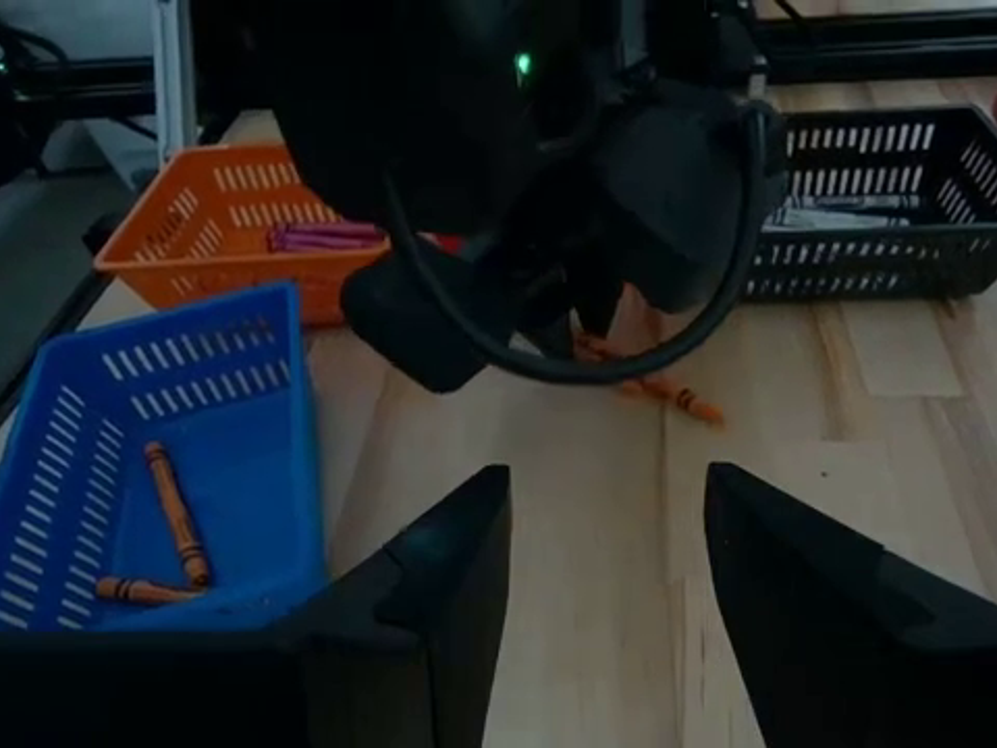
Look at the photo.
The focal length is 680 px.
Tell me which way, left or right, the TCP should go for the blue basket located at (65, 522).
Left

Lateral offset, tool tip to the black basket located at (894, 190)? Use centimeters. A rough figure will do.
19cm right

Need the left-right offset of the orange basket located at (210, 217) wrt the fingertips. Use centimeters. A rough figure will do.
22cm left

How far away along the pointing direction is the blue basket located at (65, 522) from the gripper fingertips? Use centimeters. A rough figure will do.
13cm

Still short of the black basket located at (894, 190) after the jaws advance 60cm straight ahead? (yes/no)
No

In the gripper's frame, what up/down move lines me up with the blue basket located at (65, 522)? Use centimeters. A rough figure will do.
9cm down

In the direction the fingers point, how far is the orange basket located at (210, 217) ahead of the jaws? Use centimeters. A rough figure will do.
33cm

